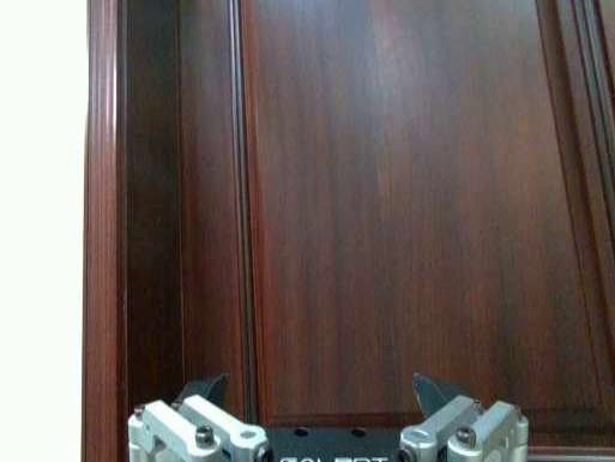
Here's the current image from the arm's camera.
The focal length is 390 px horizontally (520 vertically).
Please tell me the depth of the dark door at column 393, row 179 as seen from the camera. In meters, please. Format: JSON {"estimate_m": 0.46}
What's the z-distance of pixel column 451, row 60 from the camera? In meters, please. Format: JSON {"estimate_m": 0.45}
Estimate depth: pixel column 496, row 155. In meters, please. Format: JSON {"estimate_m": 0.41}
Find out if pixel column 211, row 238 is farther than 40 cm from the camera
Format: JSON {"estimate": true}
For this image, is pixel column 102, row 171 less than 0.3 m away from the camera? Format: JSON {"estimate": false}
